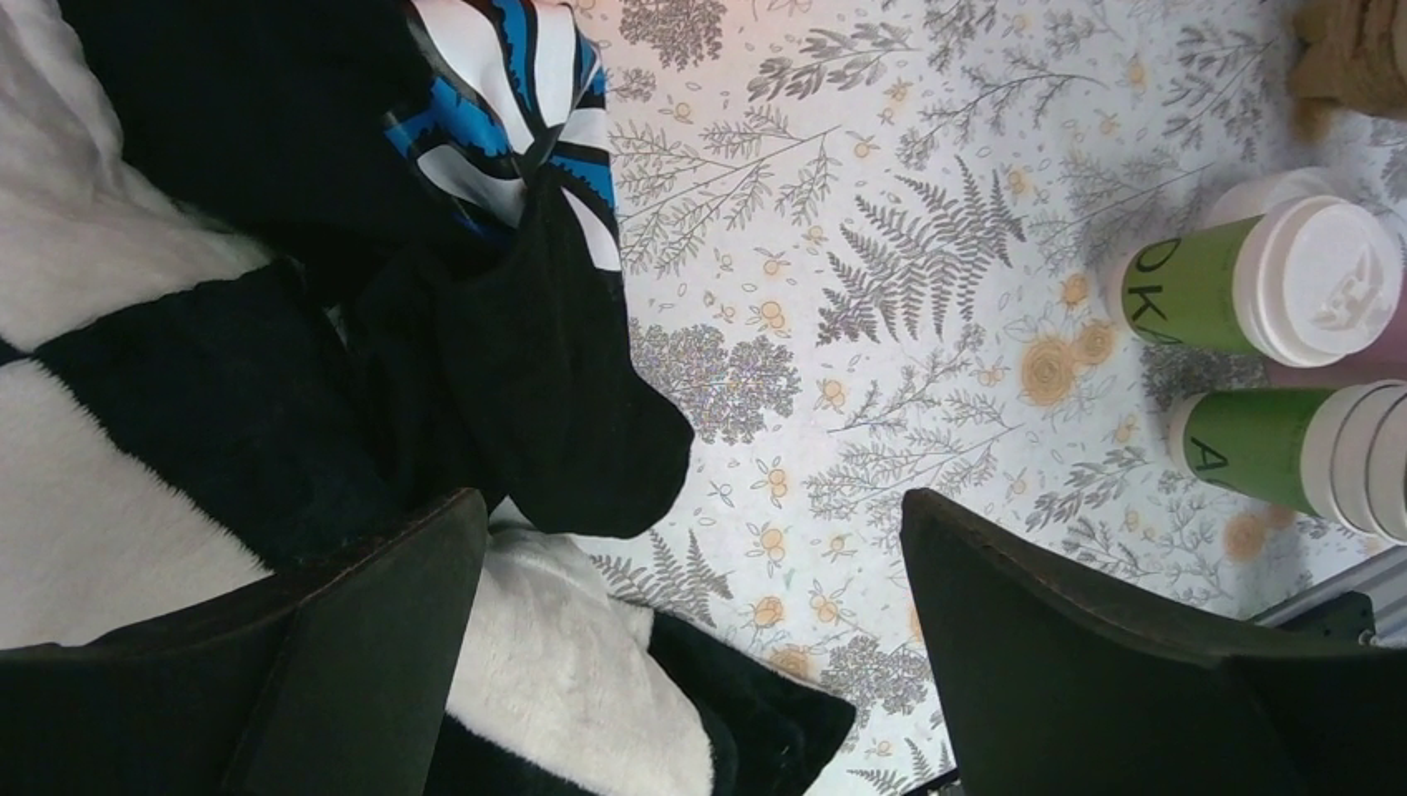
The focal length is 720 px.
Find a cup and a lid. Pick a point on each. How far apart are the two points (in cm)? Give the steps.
Cup: at (1276, 286), depth ≈ 35.6 cm
Lid: at (1336, 274), depth ≈ 36.4 cm
Offset across the image ≈ 3.8 cm
Depth offset = 36.4 - 35.6 = 0.8 cm
Distance = √(offset across the image² + depth offset²) = √(3.8² + 0.8²) = 3.9 cm
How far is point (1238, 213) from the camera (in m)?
0.450
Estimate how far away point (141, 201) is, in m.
0.276
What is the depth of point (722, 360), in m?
0.401
